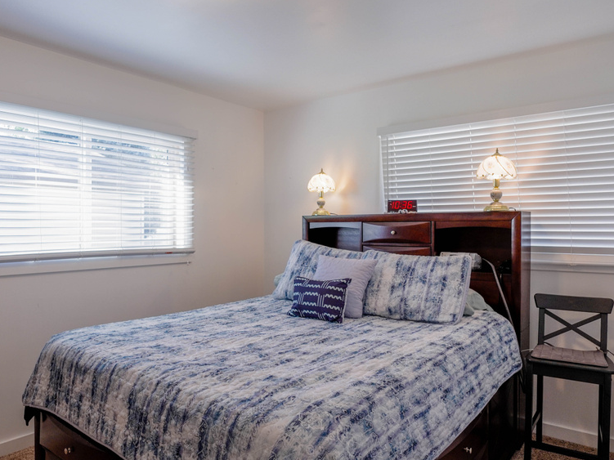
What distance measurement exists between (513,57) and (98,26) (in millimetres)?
2623

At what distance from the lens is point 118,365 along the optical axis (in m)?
1.69

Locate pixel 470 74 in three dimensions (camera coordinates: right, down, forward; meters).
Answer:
(1.15, -1.10, 3.35)

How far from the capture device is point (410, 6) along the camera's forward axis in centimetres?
237

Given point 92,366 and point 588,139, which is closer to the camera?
point 92,366

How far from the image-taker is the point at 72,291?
9.53ft

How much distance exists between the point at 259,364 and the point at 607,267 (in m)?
2.32

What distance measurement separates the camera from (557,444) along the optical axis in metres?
2.95

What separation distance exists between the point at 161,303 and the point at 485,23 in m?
2.85

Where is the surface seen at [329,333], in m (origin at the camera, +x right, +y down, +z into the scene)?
(0.11, 0.51, 2.25)

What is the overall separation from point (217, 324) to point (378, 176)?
196 centimetres

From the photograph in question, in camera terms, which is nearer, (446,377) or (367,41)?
(446,377)

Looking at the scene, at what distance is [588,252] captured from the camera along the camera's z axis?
9.76 ft

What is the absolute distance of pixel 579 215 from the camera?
2990mm

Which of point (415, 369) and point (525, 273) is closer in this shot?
point (415, 369)

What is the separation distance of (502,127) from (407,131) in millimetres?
655

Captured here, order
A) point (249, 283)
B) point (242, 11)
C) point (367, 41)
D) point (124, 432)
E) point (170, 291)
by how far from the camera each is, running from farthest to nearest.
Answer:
point (249, 283) → point (170, 291) → point (367, 41) → point (242, 11) → point (124, 432)

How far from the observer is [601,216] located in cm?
293

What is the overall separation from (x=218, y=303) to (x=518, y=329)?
2.36m

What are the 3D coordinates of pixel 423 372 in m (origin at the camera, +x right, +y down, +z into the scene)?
(0.43, 0.54, 1.75)

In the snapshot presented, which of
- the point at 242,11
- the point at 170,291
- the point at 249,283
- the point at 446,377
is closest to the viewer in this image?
the point at 446,377

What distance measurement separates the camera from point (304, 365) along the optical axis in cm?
174

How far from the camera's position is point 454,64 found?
326cm
